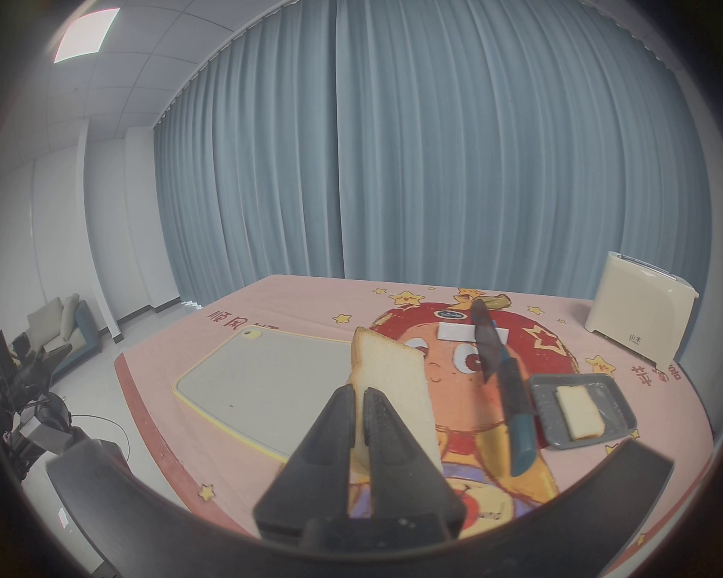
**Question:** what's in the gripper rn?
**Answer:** a slice of bread

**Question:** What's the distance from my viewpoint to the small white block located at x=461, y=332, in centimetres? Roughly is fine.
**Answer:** about 29 centimetres

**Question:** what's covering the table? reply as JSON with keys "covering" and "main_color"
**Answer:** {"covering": "cartoon-print tablecloth", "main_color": "pink"}

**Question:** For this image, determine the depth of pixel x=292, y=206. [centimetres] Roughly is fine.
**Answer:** about 117 centimetres

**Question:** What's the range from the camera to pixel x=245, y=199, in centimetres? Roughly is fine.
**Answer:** about 129 centimetres

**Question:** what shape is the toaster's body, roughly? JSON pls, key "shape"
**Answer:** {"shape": "boxy with rounded corners"}

